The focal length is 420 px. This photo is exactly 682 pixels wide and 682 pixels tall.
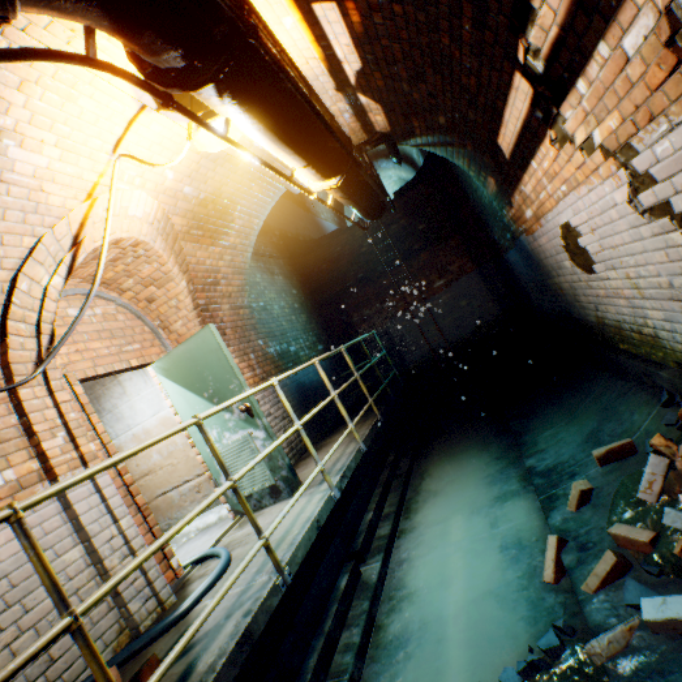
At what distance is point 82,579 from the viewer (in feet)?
10.7

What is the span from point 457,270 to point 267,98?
8817mm

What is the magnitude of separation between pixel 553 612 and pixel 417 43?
4.32m

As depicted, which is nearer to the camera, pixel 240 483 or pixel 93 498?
pixel 93 498

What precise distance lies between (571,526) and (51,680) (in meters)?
3.68

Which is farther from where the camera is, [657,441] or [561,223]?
[561,223]

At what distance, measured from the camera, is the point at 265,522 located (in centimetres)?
436

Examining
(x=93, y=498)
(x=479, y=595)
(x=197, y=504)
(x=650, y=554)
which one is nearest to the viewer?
(x=650, y=554)

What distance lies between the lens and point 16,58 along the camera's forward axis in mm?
1504

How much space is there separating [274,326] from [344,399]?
8.27ft

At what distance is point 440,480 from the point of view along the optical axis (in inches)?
217

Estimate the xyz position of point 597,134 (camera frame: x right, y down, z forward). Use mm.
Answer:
(1514, -1210, 2340)

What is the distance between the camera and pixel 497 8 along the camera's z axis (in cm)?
242

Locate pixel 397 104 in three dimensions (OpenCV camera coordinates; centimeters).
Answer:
(66, -271, 476)

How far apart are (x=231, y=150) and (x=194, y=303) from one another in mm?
1954

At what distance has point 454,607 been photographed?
3152 millimetres

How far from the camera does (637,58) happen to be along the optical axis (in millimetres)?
1746

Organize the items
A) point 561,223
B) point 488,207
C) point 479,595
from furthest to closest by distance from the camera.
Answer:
point 488,207 → point 561,223 → point 479,595

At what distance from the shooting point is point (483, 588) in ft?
10.4

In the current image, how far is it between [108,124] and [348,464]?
3.98 meters

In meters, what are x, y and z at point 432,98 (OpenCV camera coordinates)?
(0.96, -2.51, 4.26)

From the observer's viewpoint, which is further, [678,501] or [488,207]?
[488,207]

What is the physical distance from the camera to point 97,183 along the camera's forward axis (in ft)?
12.9
